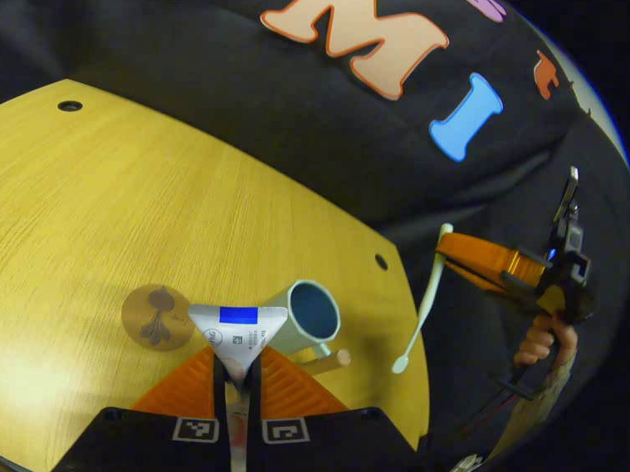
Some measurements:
Need to know the nearer one: point (x=316, y=201) or the white cup near (x=310, y=317).
=> Pretty sure it's the white cup near (x=310, y=317).
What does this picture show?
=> An orange-fingered gripper holds a white tube-shaped item over a yellow wooden table with a pale cup and a round brown coaster, while a second gripper on the right holds a long pale tool.
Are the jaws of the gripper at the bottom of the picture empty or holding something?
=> They are holding something.
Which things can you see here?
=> Table, pale cup, round brown coaster, white tube, long pale tool, two grippers, colourful letters, black cloth
Who's farther from the camera here, point (x=71, y=305) or point (x=326, y=276)?
=> point (x=326, y=276)
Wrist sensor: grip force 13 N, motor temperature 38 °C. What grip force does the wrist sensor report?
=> The grip force is 13 N.
